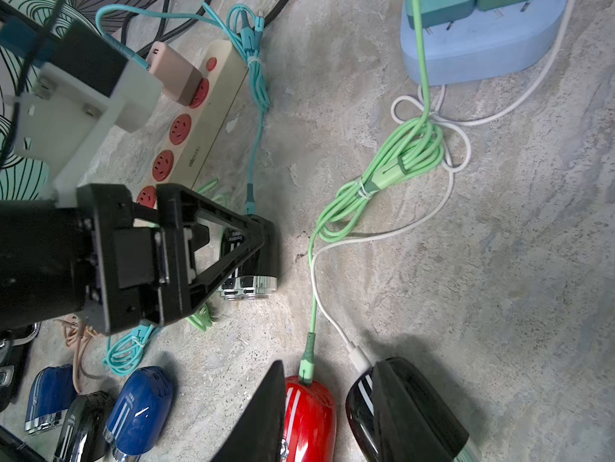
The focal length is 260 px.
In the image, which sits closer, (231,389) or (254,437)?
(254,437)

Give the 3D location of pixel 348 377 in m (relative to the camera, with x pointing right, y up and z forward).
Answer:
(0.031, -0.102, 0.193)

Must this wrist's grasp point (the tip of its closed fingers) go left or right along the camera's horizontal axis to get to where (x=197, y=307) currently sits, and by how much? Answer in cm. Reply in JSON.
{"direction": "left", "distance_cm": 7.2}

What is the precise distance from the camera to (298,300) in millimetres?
225

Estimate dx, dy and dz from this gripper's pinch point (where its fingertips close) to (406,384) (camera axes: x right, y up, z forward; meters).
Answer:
(0.052, -0.036, 0.057)

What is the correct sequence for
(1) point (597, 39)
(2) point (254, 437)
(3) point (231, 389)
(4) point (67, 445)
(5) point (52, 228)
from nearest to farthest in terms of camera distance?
(2) point (254, 437)
(5) point (52, 228)
(1) point (597, 39)
(3) point (231, 389)
(4) point (67, 445)

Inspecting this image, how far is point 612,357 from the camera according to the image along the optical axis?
12.7cm

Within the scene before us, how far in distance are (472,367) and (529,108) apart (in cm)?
16.7

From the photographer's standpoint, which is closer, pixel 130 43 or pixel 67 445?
pixel 67 445

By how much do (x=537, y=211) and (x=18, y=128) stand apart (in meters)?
0.295

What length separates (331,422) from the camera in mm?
181

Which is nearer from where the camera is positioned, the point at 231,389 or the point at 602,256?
the point at 602,256

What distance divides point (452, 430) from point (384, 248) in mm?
109

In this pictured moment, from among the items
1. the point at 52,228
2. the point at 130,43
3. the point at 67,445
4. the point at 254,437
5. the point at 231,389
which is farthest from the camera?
the point at 130,43

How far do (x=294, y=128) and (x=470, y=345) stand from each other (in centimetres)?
23.2

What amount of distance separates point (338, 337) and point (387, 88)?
0.203m

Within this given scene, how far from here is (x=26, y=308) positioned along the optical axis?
128mm

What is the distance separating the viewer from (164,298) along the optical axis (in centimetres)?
14.2

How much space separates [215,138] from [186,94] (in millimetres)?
52

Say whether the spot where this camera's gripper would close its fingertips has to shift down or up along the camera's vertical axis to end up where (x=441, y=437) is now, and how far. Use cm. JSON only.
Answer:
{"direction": "down", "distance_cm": 5.4}

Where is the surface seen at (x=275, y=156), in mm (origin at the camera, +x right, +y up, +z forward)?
(-32, 73, 274)

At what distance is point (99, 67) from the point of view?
0.150 meters

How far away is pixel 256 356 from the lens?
23.4 cm

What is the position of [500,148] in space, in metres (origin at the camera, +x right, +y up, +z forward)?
(0.136, 0.054, 0.173)

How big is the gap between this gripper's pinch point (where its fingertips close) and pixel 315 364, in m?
0.121

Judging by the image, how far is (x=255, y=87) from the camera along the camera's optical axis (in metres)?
0.289

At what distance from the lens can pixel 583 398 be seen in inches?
5.11
